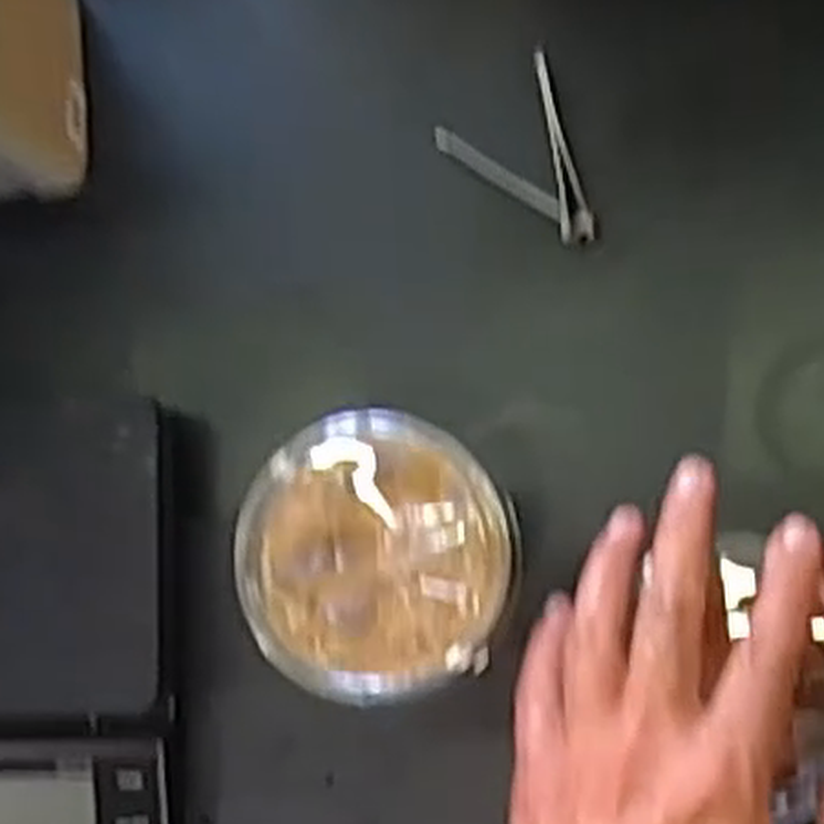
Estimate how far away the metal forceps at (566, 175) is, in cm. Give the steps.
Edge pixels: (534, 50), (591, 245)
True span: about 8.4 cm
Apparent span = sqrt((591 - 534)^2 + (245 - 50)^2) = 203 px
Focal length: about 1270 px
Distance from the camera = focal length * true span / apparent span = 1270 * 8.4 / 203 = 52.6 cm
